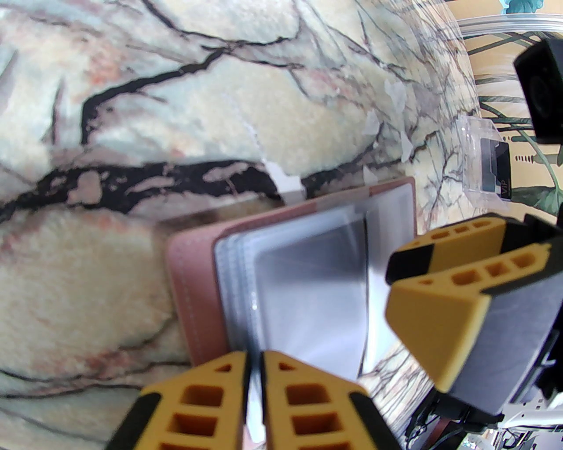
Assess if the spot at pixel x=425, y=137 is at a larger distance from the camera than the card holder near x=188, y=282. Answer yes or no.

Yes

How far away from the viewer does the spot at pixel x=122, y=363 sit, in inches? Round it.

3 inches

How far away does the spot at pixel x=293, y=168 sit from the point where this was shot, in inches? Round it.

5 inches

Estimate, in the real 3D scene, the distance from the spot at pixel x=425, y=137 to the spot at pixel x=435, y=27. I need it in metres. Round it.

0.24 metres

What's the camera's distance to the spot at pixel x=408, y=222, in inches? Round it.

7 inches

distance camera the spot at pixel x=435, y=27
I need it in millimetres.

284 millimetres

